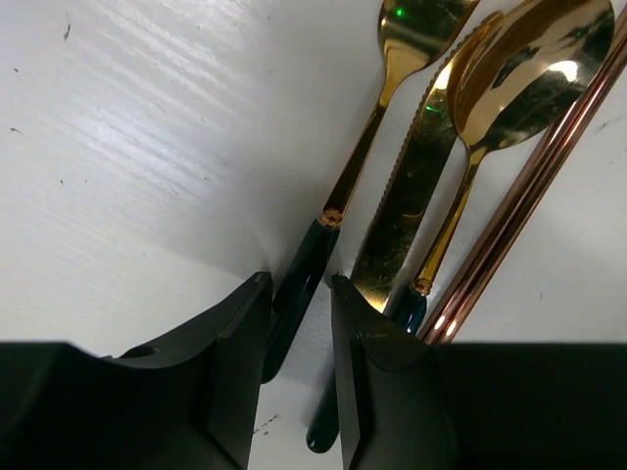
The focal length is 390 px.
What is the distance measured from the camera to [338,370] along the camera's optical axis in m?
0.108

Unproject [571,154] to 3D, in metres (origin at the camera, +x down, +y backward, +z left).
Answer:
(-0.028, -0.126, -0.085)

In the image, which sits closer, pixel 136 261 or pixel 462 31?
pixel 462 31

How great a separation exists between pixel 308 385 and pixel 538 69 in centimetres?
15.1

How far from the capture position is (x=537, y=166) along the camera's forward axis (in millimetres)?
127

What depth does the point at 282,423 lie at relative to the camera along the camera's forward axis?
192 millimetres

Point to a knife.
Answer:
[407,195]

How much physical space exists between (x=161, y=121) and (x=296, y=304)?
0.080m

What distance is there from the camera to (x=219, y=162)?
125mm

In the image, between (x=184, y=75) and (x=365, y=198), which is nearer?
(x=184, y=75)

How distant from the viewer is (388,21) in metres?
0.104

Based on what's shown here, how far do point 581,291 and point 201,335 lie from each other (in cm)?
15.1

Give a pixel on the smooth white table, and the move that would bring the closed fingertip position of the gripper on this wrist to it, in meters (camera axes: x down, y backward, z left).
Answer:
(127, 176), offset (-0.037, 0.023, 0.055)

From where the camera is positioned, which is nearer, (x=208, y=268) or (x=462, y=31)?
(x=462, y=31)

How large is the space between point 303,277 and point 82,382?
109 mm

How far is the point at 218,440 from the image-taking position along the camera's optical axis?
75 millimetres

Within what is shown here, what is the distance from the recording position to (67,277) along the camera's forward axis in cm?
14.6

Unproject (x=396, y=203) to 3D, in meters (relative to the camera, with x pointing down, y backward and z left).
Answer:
(-0.012, -0.132, -0.028)

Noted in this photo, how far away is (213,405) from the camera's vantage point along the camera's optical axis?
71mm
